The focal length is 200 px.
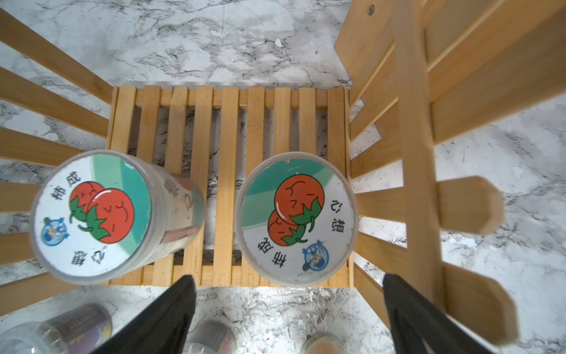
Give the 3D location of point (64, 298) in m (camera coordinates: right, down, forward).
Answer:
(-0.252, 0.131, 0.226)

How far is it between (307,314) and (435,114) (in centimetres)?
22.0

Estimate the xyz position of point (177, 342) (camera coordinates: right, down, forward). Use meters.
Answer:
(-0.045, 0.066, 0.084)

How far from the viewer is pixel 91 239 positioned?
12.9 cm

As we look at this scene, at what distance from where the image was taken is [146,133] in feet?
0.755

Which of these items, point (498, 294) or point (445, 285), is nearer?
point (498, 294)

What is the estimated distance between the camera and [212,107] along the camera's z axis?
0.779 feet

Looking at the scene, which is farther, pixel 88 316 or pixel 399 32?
pixel 88 316

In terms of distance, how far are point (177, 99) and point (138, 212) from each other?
0.501 feet

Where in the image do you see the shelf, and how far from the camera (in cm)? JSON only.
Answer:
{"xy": [226, 122], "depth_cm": 23.3}

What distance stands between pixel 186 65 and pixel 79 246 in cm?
22.3

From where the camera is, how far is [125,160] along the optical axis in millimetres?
137

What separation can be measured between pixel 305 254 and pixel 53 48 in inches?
10.61

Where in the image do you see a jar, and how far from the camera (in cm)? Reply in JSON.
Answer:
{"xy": [295, 219], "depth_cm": 13.2}

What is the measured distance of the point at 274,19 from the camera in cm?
27.1

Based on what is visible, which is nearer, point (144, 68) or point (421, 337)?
point (421, 337)

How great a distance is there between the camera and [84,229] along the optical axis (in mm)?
130

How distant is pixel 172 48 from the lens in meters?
0.264

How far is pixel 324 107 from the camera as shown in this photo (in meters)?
0.242
